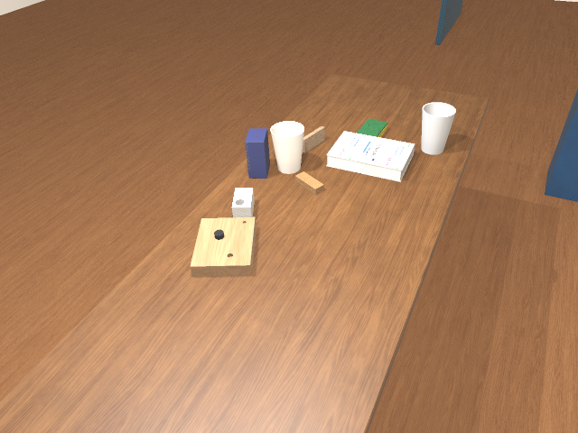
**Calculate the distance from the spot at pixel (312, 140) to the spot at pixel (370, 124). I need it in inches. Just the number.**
7

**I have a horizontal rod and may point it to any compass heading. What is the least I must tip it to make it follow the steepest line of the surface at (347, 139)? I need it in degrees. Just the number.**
0

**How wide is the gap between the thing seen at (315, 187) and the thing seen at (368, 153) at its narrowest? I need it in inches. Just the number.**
3

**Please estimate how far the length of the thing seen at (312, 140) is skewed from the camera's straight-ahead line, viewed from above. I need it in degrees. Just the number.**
43

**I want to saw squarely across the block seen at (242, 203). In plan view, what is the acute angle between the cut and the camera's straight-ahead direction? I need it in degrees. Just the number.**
89

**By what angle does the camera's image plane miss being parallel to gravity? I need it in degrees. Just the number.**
39

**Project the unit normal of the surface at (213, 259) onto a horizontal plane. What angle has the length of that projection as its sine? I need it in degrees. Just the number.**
0

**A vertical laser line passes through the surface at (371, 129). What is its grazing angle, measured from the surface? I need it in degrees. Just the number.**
90

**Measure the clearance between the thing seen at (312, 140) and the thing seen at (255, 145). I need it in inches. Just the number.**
4

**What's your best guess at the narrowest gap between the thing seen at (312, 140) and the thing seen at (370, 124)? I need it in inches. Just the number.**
3

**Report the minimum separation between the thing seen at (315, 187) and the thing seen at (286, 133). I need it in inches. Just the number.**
1

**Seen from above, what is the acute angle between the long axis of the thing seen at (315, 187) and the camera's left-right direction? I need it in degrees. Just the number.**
51

